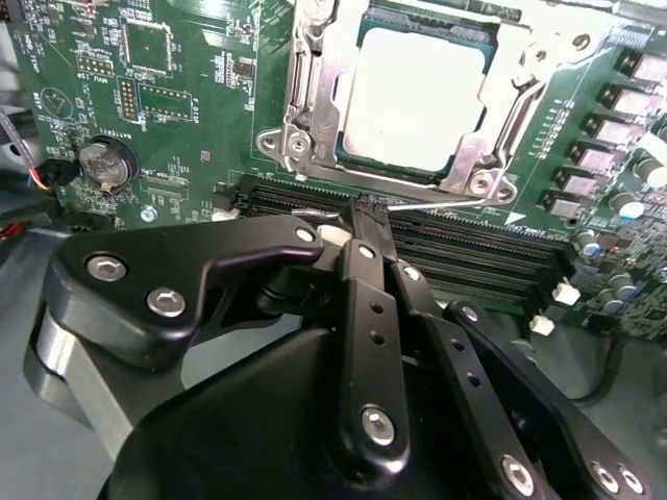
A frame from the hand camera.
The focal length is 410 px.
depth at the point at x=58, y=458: 123 millimetres
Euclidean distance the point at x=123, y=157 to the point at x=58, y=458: 109 millimetres
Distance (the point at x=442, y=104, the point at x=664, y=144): 79 millimetres
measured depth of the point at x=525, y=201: 163 millimetres
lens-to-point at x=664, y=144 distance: 140 millimetres
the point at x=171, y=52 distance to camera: 143 millimetres
